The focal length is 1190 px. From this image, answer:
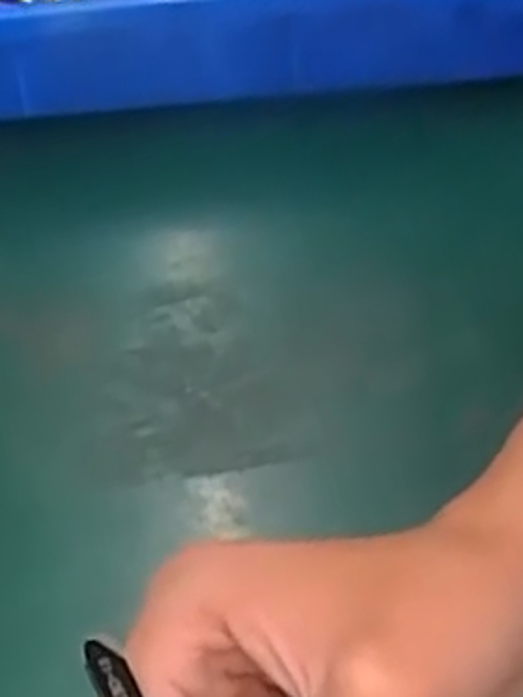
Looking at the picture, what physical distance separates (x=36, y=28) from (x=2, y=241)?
0.306ft

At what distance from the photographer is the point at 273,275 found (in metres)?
0.483

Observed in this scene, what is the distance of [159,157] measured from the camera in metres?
0.541

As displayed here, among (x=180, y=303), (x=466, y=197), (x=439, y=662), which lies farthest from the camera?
(x=466, y=197)

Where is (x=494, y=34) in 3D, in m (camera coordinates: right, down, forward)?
(0.106, -0.144, 0.549)

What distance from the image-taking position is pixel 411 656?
0.256m

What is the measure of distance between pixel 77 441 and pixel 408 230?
0.173 metres

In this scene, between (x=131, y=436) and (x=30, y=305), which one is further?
(x=30, y=305)

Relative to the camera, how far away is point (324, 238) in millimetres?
504

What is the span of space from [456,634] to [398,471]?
147mm

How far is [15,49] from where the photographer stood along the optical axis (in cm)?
51.4

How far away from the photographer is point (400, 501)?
0.404m

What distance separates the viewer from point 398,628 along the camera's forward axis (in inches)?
10.32

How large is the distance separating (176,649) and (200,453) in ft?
0.473

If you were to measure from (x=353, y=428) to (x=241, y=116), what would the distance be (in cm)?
19.2

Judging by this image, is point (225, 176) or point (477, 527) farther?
point (225, 176)

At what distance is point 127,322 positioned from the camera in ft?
1.520

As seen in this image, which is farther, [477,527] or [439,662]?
[477,527]

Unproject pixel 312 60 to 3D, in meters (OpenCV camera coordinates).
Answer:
(0.023, -0.130, 0.540)

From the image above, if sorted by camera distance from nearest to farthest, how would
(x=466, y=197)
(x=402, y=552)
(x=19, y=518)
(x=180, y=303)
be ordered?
(x=402, y=552) < (x=19, y=518) < (x=180, y=303) < (x=466, y=197)

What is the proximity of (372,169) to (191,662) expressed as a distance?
1.026ft

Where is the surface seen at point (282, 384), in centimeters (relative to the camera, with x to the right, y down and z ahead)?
(0.8, 1.3, 43.3)

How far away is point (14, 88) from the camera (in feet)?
1.710
